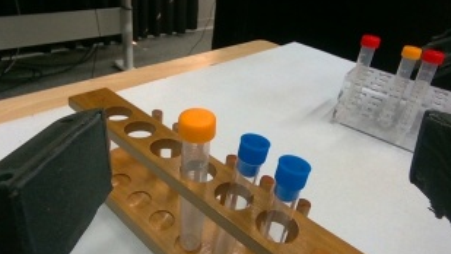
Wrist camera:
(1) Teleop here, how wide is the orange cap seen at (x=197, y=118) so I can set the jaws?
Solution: ~2.0 centimeters.
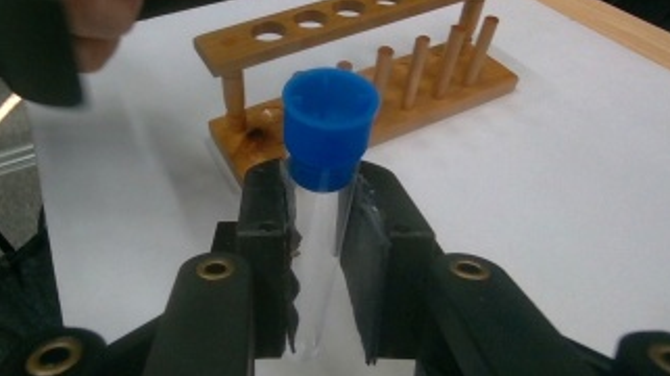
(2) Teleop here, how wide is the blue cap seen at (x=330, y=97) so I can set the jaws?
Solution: ~1.2 centimeters.
